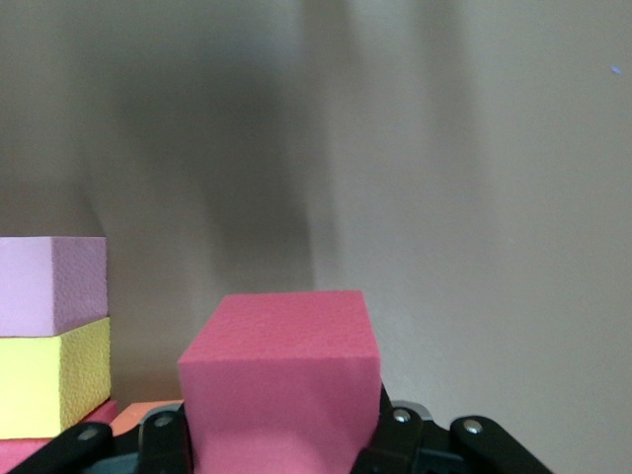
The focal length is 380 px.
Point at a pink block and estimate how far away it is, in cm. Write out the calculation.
Pixel: (281, 382)
Opposite edges: (181, 382), (380, 382)
Size in the image = 380 - 181 = 199 px
Physical size ≈ 5.6 cm
Distance from the camera = focal length × physical size / size in the image = 380 × 5.6 / 199 = 10.7 cm
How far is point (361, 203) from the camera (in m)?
0.29
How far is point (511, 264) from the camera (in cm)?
29.3
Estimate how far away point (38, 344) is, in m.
0.22
